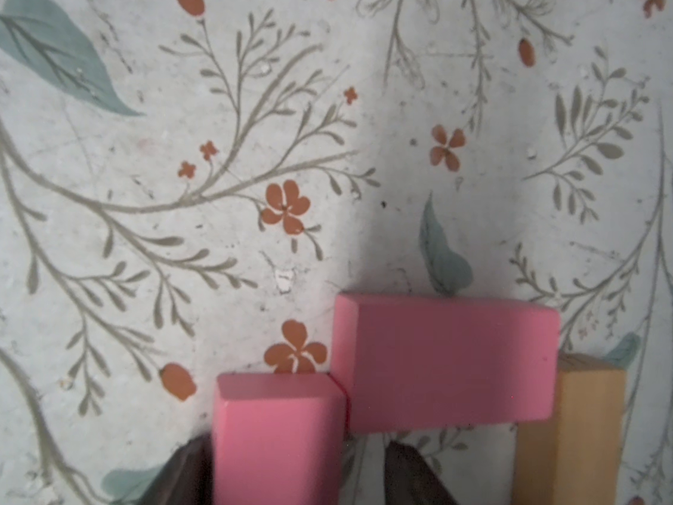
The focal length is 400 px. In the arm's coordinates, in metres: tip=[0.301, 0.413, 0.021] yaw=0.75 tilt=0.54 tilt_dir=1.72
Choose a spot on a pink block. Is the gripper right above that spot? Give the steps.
Pink block: at (275, 476)
Spot straight below the gripper: (303, 467)
Error right in the picture ≈ -0.009 m
Error up in the picture ≈ 0.005 m, after correcting for the viewing angle (in raw pixels, the point is below the landing spot)
Picture right, in the arm's axes = (cos(yaw), sin(yaw)) = (cos(0.75), sin(0.75)) = (0.732, 0.682)
Picture up, in the arm's axes = (-sin(yaw), cos(yaw)) = (-0.682, 0.732)
Move = error right · picture right + error up · picture up = -0.009 · (0.732, 0.682) + 0.005 · (-0.682, 0.732) = (-0.010, -0.002) m
Target = tip + move = (0.301, 0.413) + (-0.010, -0.002) = (0.291, 0.411) m
Length of the move = √((-0.010)² + (-0.002)²) = 0.010 m
Lined up (within 0.02 m)? 0.010 < 0.02, so yes
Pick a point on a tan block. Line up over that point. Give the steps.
Tan block: at (570, 476)
Spot straight below the gripper: (303, 467)
Error right in the picture ≈ 0.078 m
Error up in the picture ≈ -0.012 m
Picture right, in the arm's axes = (cos(yaw), sin(yaw)) = (cos(0.75), sin(0.75)) = (0.732, 0.682)
Picture up, in the arm's axes = (-sin(yaw), cos(yaw)) = (-0.682, 0.732)
Move = error right · picture right + error up · picture up = 0.078 · (0.732, 0.682) + (-0.012) · (-0.682, 0.732) = (0.065, 0.044) m
Target = tip + move = (0.301, 0.413) + (0.065, 0.044) = (0.366, 0.457) m
Length of the move = √(0.065² + 0.044²) = 0.078 m
Lined up already (within 0.02 m)? 0.078 ≥ 0.02, so no
